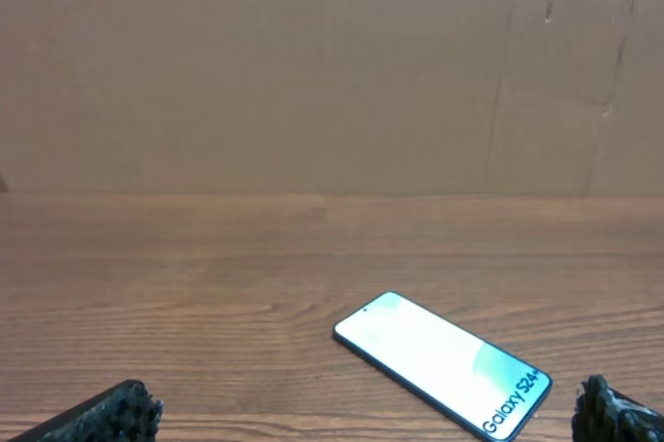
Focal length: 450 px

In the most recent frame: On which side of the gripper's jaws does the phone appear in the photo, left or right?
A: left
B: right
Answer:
B
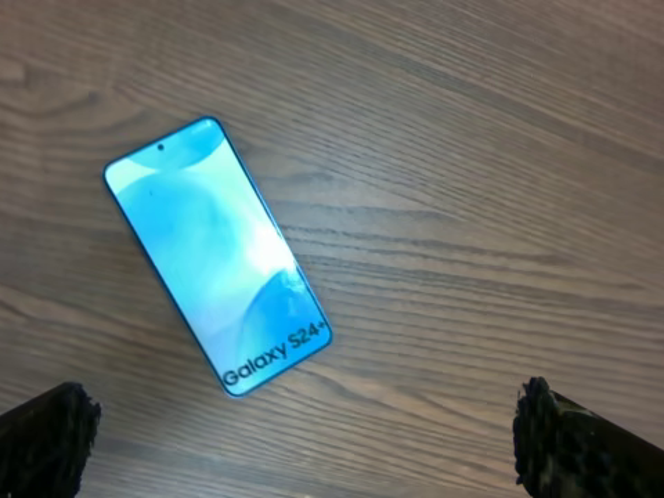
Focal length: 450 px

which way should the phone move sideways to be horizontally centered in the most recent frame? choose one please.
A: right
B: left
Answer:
A
